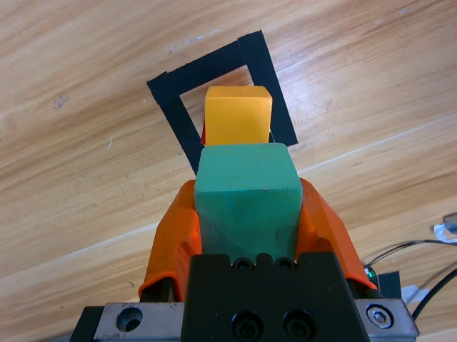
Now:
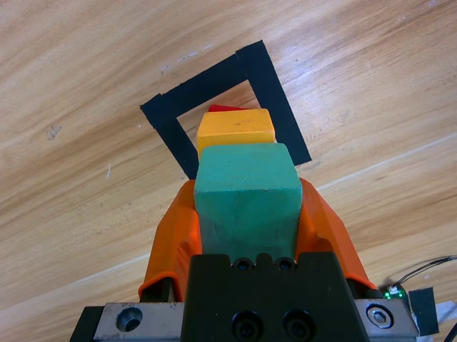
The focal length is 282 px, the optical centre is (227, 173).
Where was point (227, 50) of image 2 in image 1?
[230, 37]
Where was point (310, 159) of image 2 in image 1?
[296, 142]
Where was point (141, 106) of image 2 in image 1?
[147, 82]
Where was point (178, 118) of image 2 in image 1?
[180, 96]
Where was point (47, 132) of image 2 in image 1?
[55, 101]
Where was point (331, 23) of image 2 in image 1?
[321, 20]
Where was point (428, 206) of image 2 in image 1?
[397, 192]
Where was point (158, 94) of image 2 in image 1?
[165, 72]
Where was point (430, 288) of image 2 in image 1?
[397, 272]
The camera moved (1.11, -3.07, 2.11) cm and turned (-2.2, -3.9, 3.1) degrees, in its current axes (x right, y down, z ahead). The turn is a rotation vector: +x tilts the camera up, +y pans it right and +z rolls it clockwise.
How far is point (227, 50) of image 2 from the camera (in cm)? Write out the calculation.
In image 1: (230, 37)
Lens distortion: small
With the camera's turn undone = (230, 37) rotated by (2.2, 3.9, -3.1) degrees = (242, 23)
Shift in y = 23 - 50 = -27 px
Pixels from centre = 23 - 173 = -150 px
Depth = (focal length × move down - pixels from centre × move ahead) / shift = (282 × (-3.07) - (-150) × 2.11) / (-27) = (-865.74 - (-316.5)) / (-27) = -549.24 / (-27) = 20.3 cm
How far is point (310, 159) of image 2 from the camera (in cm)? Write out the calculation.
In image 1: (296, 142)
Lens distortion: small
With the camera's turn undone = (296, 142) rotated by (2.2, 3.9, -3.1) degrees = (315, 126)
Shift in y = 126 - 159 = -33 px
Pixels from centre = 126 - 173 = -47 px
Depth = (focal length × move down - pixels from centre × move ahead) / shift = (282 × (-3.07) - (-47) × 2.11) / (-33) = (-865.74 - (-99.17)) / (-33) = -766.57 / (-33) = 23.2 cm
